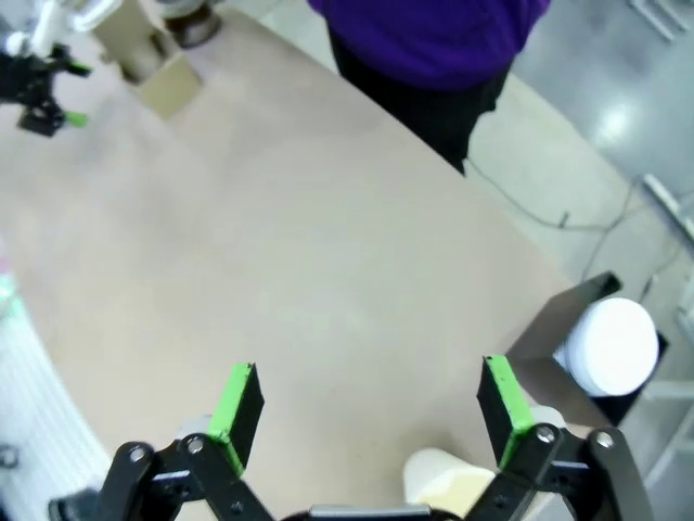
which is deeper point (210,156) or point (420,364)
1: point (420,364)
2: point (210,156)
2: point (210,156)
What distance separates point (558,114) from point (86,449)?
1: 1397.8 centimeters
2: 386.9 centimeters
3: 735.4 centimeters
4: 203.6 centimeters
4: 203.6 centimeters
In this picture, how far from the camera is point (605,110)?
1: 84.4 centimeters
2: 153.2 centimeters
2: 153.2 centimeters
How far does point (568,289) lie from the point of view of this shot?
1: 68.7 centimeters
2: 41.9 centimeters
2: 41.9 centimeters
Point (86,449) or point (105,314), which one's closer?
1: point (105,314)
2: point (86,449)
1: point (105,314)
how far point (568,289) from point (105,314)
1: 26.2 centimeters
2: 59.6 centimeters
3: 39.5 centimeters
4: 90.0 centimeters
2: 59.6 centimeters
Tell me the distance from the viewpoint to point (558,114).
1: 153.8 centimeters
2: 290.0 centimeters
1: 153.8 centimeters
